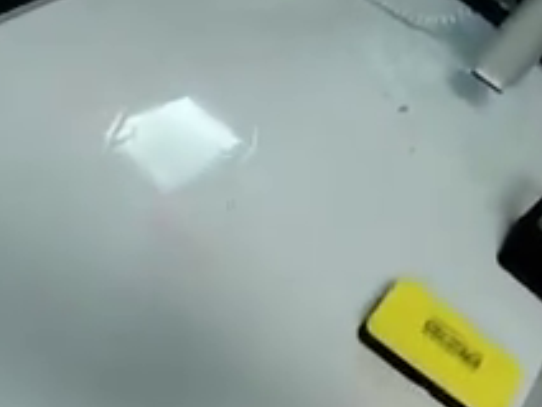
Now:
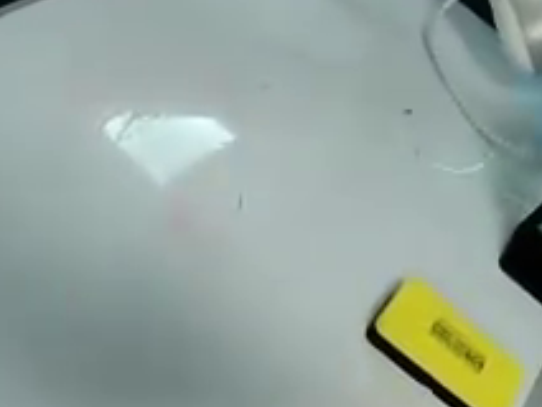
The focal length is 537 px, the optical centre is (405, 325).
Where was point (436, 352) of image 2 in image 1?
[430, 351]
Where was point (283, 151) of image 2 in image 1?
[278, 153]
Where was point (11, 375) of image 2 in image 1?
[9, 382]
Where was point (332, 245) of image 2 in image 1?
[327, 246]
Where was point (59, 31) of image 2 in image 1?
[53, 41]
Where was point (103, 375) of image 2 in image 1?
[98, 380]
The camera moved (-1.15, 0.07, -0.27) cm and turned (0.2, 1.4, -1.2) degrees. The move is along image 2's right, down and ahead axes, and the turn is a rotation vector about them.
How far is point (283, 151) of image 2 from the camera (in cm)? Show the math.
Same point in image 1: (278, 153)
Lens distortion: too large to triangulate
Estimated depth: about 39.8 cm
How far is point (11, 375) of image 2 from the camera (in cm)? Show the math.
Same point in image 1: (9, 382)
Lens distortion: too large to triangulate
Estimated depth: about 23.5 cm
